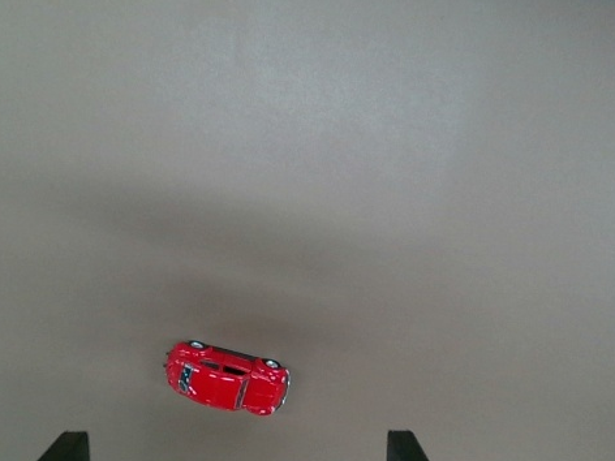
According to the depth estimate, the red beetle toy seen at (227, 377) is 36.1 cm from the camera.
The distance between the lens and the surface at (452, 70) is 38.2 cm.
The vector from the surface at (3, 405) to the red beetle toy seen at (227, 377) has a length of 20.4 cm.
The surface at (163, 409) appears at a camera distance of 40.8 cm.
